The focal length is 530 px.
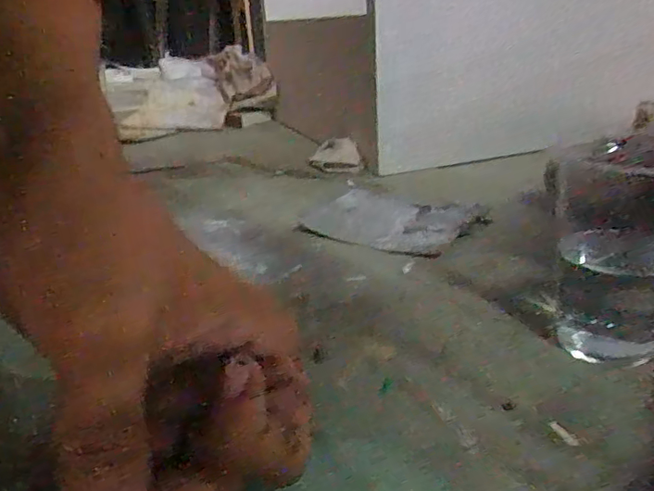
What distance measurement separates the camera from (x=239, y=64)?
86.3cm

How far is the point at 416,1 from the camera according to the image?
23.10 inches

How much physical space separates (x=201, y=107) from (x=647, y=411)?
30.96 inches

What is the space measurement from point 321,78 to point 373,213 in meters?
0.36

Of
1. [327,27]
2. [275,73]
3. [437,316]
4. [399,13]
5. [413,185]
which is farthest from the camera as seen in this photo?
[275,73]

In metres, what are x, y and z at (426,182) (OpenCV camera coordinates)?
(0.097, -0.062, 0.516)

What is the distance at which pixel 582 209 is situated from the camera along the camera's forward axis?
23.2cm

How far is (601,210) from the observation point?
20.4 centimetres

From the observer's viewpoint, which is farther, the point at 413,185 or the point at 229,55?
the point at 229,55

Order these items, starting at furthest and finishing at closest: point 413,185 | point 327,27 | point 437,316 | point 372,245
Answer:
point 327,27 → point 413,185 → point 372,245 → point 437,316

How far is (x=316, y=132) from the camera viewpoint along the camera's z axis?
0.73 metres

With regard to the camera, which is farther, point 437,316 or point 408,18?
point 408,18

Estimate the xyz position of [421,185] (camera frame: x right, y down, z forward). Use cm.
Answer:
(9.4, -5.9, 52.1)

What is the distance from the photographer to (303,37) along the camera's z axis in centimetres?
77.4

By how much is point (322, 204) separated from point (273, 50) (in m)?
0.50

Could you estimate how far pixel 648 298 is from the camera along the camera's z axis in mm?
210

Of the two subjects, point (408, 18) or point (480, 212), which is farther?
point (408, 18)

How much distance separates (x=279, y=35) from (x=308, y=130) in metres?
0.19

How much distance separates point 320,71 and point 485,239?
45.5cm

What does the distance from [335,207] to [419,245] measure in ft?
0.28

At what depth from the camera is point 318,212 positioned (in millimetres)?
428

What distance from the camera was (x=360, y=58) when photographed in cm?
62.9

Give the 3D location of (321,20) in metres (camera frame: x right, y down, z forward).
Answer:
(-0.007, -0.312, 0.735)
